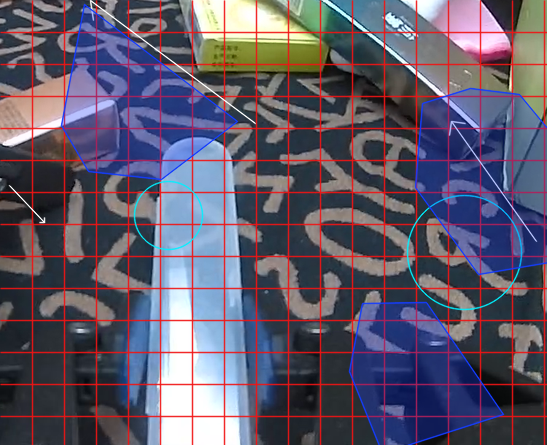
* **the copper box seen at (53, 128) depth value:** 0.18 m.
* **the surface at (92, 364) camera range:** 0.09 m.
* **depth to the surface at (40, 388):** 0.07 m.
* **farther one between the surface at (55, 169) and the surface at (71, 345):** The surface at (55, 169).
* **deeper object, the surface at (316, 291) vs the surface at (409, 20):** The surface at (409, 20).
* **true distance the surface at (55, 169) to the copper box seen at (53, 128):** 0.02 m.
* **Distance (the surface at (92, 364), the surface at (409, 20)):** 0.22 m.
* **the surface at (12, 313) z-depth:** 0.16 m.
